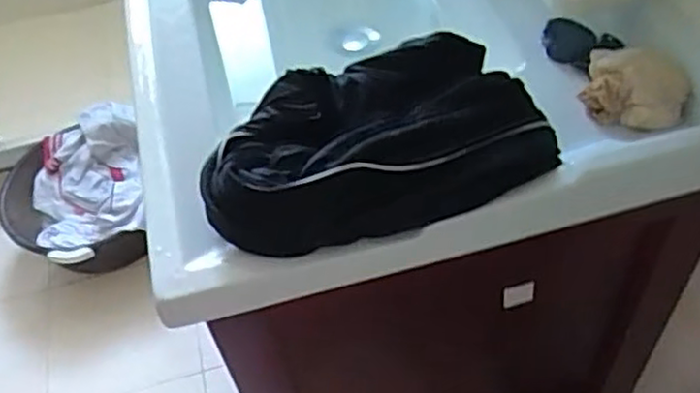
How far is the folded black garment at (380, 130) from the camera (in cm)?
53.0
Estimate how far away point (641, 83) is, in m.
0.549
